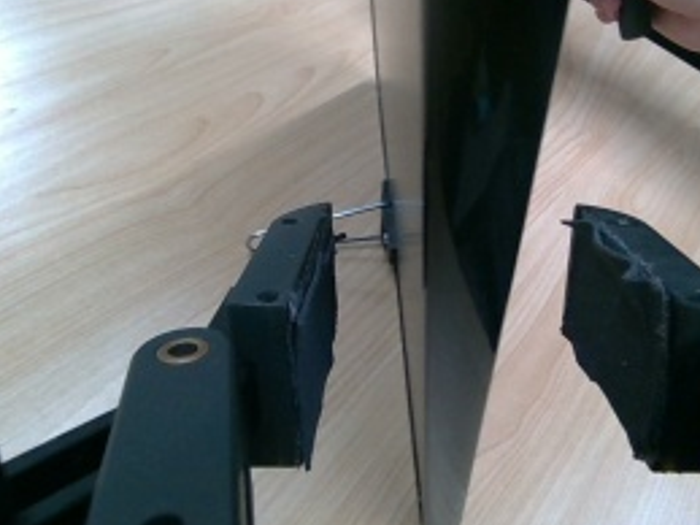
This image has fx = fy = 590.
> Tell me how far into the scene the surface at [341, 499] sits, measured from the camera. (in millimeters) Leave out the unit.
231
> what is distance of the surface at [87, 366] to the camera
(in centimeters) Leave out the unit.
24.2
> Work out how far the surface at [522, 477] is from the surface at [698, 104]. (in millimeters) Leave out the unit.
403
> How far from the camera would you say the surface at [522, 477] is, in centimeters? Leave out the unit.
25.1
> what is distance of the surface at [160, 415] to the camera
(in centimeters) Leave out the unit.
6.3
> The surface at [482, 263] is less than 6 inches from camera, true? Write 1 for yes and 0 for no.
1
